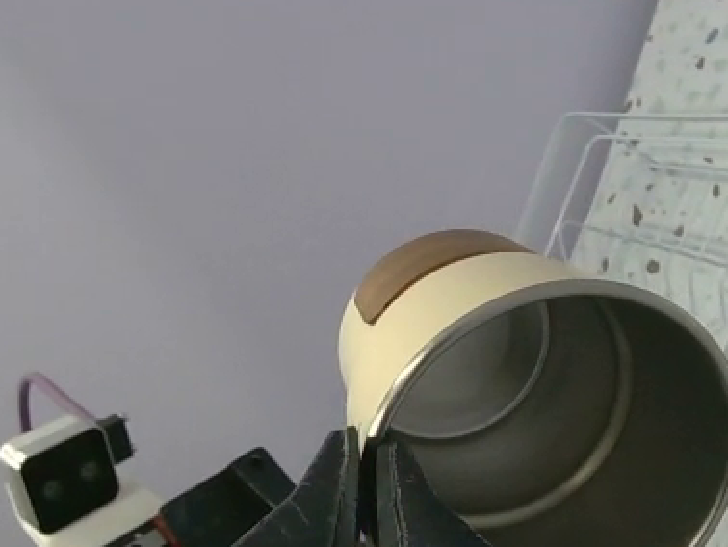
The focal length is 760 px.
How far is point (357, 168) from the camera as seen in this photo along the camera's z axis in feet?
2.633

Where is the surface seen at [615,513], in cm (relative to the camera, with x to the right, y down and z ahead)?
(5.7, 5.4, 16.6)

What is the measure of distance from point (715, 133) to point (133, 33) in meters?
0.539

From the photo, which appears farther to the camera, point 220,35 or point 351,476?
point 220,35

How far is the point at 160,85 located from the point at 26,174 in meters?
0.149

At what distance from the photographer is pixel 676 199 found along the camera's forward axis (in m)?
0.718

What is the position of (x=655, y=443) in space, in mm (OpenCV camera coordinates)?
(66, 39, 168)

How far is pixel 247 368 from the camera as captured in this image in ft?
2.596

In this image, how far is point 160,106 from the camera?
2.425 feet

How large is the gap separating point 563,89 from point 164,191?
447mm

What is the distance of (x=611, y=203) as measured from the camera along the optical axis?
0.812 metres

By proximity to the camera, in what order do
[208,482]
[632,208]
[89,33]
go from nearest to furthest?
1. [208,482]
2. [89,33]
3. [632,208]

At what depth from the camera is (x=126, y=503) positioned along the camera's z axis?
0.347 metres

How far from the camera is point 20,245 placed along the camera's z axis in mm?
714

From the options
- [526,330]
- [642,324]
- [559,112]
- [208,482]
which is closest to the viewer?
[642,324]

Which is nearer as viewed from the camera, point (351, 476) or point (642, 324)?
point (351, 476)

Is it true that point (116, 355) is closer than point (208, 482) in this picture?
No

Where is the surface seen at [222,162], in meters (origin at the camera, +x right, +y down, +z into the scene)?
(-0.139, -0.107, 0.762)

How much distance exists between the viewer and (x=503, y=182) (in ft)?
2.798

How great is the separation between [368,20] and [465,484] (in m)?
0.678

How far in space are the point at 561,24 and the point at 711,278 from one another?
0.355 m

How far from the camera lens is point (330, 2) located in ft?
2.548

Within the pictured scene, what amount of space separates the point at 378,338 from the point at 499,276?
0.028 meters
